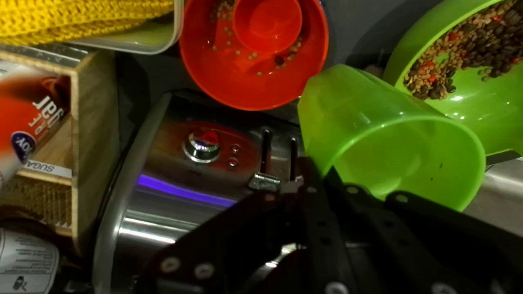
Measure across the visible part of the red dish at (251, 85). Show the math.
Real size ≈ 13.8 cm
Edge pixels: (181, 55), (326, 55)
Apparent size = 326 - 181 = 145 px
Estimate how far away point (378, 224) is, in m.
0.097
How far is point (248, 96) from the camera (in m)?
0.333
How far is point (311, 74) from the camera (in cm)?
29.7
